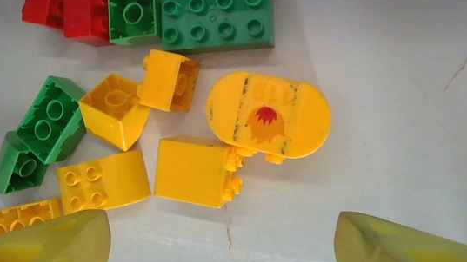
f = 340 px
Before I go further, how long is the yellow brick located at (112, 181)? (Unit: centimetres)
5.7 cm
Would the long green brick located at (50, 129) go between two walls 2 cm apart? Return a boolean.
false
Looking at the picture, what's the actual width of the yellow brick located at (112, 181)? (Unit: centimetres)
3.1 cm
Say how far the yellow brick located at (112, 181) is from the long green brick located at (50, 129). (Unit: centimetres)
5.3 cm
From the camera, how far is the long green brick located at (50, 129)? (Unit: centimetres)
21.7 cm
